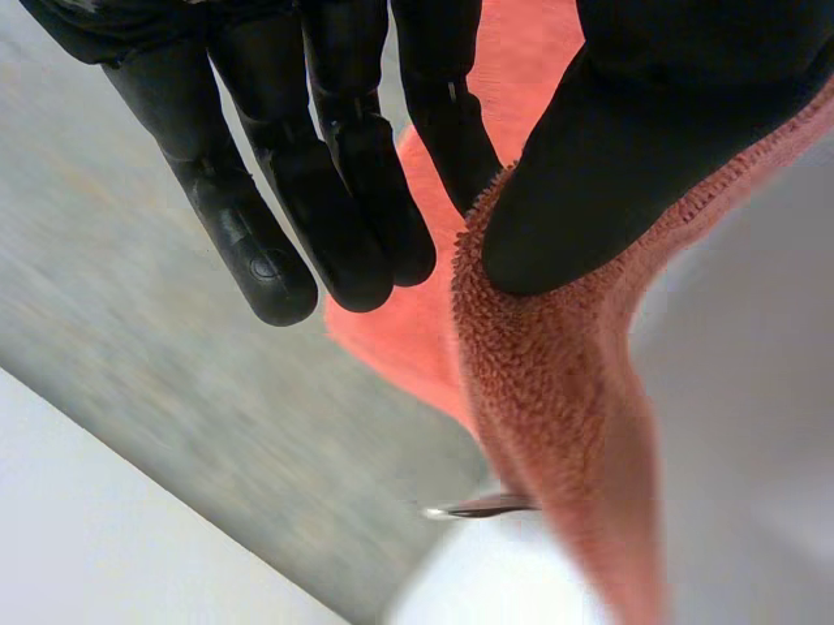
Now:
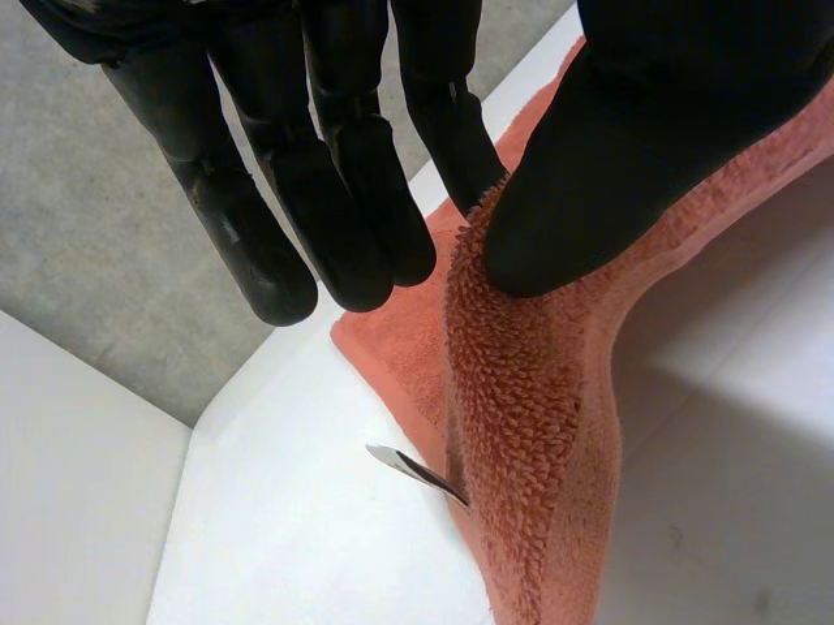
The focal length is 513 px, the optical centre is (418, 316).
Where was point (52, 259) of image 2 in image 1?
[247, 463]
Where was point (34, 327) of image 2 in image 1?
[228, 531]
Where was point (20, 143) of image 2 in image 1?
[227, 359]
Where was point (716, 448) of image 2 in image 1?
out of view
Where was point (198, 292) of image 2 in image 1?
[379, 486]
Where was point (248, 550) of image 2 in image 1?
out of view
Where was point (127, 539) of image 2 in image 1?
out of view
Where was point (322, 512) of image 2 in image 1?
out of view
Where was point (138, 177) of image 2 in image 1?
[324, 377]
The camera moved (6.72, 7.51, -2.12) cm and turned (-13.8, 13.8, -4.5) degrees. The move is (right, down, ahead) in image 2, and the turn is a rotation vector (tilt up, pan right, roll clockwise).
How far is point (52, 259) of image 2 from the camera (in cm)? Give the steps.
In image 1: (247, 463)
Lens distortion: small
Without the rotation = (247, 463) rotated by (13.8, -13.8, 4.5) degrees = (97, 325)
Disparity in y = 325 - 259 = 66 px
Pixels from centre = 325 - 316 = 9 px
Depth = (focal length · move down - pixels from centre · move ahead) / disparity = (513 · 7.51 - 9 · (-2.12)) / 66 = (3852.63 - (-19.08)) / 66 = 3871.71 / 66 = 58.7 cm
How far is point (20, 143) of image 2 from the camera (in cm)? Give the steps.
In image 1: (227, 359)
Lens distortion: small
Without the rotation = (227, 359) rotated by (13.8, -13.8, 4.5) degrees = (67, 209)
Disparity in y = 209 - 143 = 66 px
Pixels from centre = 209 - 316 = -107 px
Depth = (focal length · move down - pixels from centre · move ahead) / disparity = (513 · 7.51 - (-107) · (-2.12)) / 66 = (3852.63 - 226.84) / 66 = 3625.79 / 66 = 54.9 cm
